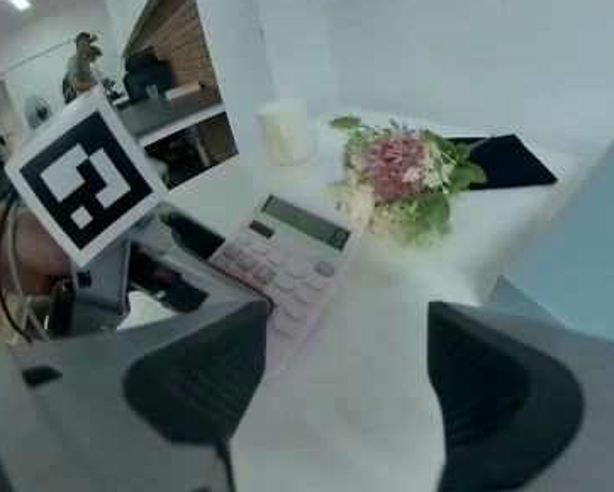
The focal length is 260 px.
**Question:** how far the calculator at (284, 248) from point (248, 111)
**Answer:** The real-world distance between the calculator at (284, 248) and point (248, 111) is approximately 64.8 centimetres.

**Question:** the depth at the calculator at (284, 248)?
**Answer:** The distance between the lens and the calculator at (284, 248) is 23.2 centimetres.

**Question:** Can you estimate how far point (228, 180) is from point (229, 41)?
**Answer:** In the real scene, point (229, 41) and point (228, 180) are separated by 46.9 centimetres, point to point.

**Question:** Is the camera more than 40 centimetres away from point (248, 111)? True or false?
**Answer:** True

